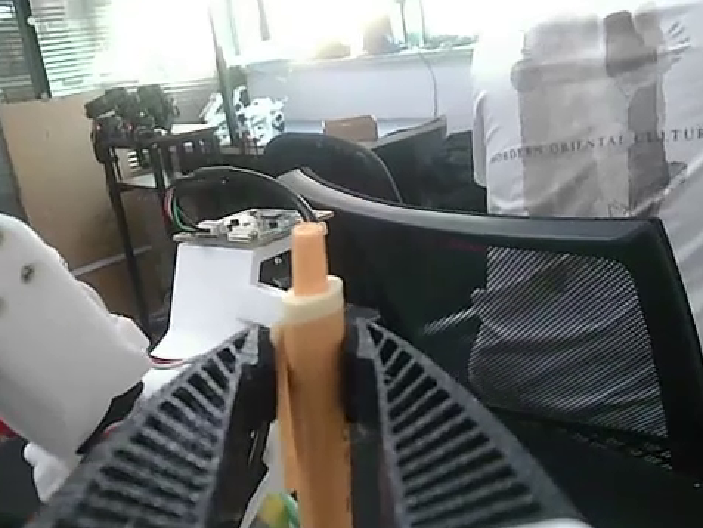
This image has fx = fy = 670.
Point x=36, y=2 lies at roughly 261.7 cm from the camera.
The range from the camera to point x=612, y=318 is 60.1 cm.
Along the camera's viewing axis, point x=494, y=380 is 71.9 cm out.
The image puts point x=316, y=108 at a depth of 275.8 cm.
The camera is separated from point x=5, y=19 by 255.0 cm.
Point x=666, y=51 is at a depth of 59.3 cm.
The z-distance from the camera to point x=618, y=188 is 64.1 cm.
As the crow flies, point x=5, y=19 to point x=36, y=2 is 14.4 cm.
